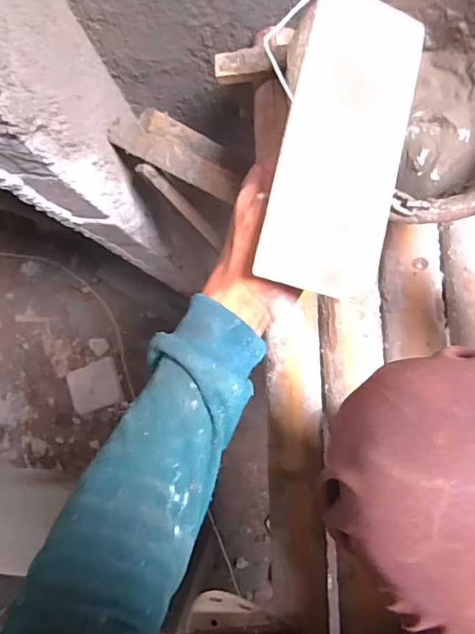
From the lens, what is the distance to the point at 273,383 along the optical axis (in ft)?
2.04

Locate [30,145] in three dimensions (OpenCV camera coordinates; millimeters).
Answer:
(-224, -185, 545)

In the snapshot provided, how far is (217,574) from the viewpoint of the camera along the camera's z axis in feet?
2.41

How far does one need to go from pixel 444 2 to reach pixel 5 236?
73.19 inches

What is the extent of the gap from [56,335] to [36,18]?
5.345ft

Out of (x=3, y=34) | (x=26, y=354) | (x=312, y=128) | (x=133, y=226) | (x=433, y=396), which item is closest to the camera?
(x=433, y=396)

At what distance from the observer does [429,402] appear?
21.9 centimetres

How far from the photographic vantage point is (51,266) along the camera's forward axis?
2025mm

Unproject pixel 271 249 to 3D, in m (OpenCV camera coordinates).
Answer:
(0.020, -0.039, 0.288)

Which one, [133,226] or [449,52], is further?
[133,226]

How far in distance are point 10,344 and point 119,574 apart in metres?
1.94

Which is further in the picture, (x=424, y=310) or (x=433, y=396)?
(x=424, y=310)

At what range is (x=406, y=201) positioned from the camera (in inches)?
17.23

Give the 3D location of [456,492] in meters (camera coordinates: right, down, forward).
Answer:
(0.086, 0.069, 0.192)

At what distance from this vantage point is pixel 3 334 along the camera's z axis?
6.590ft

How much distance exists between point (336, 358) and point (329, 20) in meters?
0.40

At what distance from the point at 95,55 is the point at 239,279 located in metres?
0.55

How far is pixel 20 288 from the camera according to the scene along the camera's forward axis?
2.03 metres

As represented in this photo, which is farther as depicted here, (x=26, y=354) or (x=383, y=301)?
(x=26, y=354)

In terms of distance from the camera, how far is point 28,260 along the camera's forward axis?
201.7 cm

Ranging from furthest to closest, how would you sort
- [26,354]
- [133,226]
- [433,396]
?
[26,354]
[133,226]
[433,396]

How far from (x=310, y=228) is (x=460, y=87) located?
1.168 ft

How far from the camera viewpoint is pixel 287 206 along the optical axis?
0.946ft
